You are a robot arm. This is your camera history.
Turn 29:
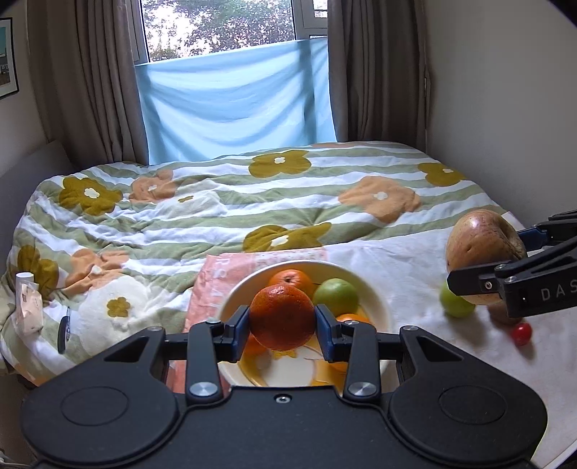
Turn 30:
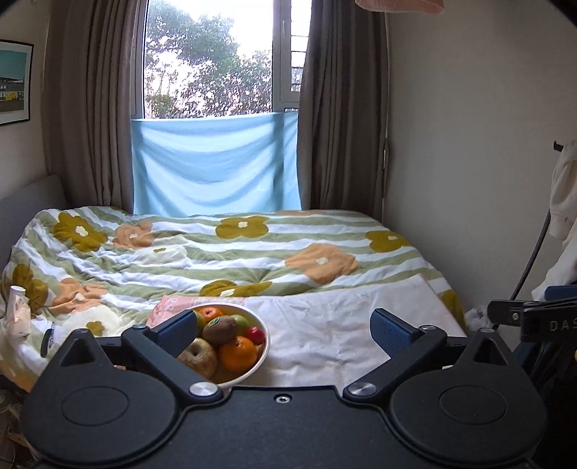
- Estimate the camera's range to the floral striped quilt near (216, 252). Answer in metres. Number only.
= 1.128
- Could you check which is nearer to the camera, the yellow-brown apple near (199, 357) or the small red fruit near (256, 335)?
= yellow-brown apple
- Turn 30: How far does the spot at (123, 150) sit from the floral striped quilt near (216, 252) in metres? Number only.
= 0.976
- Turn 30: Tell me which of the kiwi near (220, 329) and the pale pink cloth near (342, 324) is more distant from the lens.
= pale pink cloth
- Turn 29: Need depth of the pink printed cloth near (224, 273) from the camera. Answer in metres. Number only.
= 0.385
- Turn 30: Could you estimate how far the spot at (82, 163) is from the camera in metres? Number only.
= 1.258
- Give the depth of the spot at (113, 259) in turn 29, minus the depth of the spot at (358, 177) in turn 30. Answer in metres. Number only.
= -0.877
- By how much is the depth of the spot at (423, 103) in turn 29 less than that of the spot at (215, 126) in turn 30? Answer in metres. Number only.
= 0.333
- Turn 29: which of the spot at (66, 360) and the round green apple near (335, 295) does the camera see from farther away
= spot at (66, 360)
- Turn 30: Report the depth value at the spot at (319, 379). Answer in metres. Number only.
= 0.387
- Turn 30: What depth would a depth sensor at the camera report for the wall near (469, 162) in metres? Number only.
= 0.881
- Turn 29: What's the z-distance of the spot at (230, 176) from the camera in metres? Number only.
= 1.050
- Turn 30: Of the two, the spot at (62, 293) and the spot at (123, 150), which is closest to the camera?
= spot at (62, 293)
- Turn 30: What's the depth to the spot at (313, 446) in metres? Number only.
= 0.044
